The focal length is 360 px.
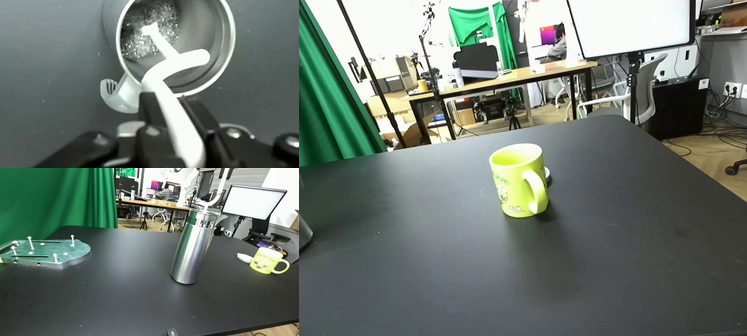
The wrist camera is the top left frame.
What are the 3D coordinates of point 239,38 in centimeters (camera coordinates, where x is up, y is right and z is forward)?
(6.1, 12.0, 50.8)

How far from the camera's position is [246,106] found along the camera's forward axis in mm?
534

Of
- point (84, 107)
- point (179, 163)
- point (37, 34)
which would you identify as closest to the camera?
point (179, 163)

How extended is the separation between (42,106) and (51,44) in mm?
88

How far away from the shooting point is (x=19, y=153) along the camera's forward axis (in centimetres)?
50.5

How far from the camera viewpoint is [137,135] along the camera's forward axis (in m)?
0.127

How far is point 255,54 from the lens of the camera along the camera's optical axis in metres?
0.517

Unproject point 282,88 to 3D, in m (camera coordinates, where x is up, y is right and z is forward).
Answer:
(-0.007, 0.184, 0.536)

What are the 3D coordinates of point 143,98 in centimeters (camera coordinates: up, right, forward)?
(-0.7, -0.3, 16.2)

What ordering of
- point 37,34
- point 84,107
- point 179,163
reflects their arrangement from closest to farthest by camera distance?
point 179,163
point 37,34
point 84,107

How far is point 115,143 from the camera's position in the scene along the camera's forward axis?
4.73 inches

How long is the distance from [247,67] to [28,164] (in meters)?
0.339

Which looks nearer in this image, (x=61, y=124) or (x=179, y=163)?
(x=179, y=163)

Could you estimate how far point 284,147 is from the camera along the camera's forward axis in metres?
0.125

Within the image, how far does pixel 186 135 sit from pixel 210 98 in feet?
1.287

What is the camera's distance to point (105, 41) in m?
0.482

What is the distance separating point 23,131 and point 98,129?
0.352ft

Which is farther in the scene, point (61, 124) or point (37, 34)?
point (61, 124)

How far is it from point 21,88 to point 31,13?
4.11 inches

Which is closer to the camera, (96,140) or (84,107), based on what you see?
(96,140)

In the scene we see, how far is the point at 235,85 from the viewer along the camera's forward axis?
525mm

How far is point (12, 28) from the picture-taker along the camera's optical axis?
460 millimetres
